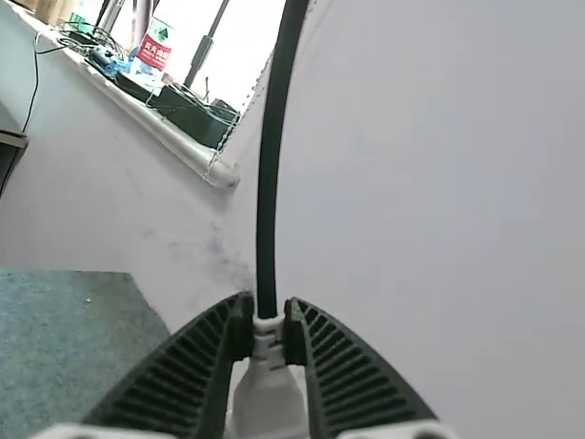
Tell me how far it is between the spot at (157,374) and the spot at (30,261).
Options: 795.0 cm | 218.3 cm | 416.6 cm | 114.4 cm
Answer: 114.4 cm
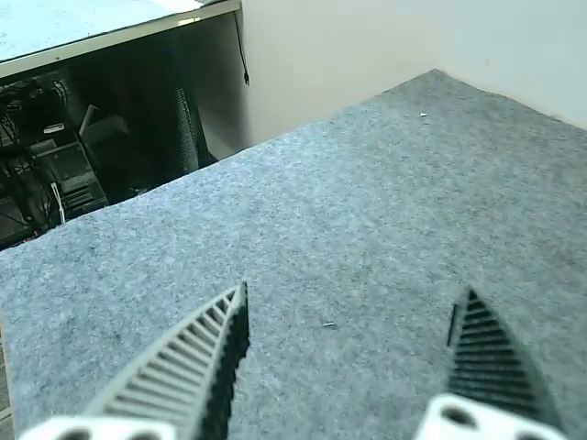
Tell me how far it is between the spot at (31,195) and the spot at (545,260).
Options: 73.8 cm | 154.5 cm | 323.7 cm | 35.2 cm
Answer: 154.5 cm
